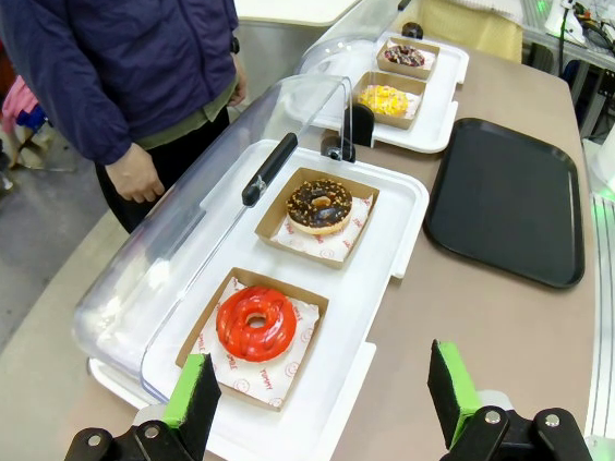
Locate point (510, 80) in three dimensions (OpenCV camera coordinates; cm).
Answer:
(50.5, -37.2, 84.2)

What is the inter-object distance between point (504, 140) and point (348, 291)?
18.24 inches

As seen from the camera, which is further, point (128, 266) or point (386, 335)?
point (386, 335)

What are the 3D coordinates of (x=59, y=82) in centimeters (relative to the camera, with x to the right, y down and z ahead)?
(-37.9, -23.1, 49.4)

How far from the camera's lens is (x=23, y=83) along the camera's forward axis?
182.5 cm

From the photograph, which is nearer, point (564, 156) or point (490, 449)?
point (490, 449)

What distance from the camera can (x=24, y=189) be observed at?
2043 millimetres

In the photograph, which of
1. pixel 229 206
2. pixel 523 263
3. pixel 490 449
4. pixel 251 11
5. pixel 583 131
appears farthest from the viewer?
pixel 583 131

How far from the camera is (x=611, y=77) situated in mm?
1476

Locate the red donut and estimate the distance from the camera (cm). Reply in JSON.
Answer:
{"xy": [256, 322], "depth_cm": 44.5}

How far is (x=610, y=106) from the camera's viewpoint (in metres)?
1.615

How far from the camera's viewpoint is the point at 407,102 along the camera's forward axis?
72.1 cm

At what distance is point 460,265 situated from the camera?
0.516 meters

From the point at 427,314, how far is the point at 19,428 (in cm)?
165.9

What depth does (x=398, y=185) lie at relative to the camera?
1.934 feet

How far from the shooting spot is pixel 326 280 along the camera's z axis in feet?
1.648

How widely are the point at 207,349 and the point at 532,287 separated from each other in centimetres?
43.9

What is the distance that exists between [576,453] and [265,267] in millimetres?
458
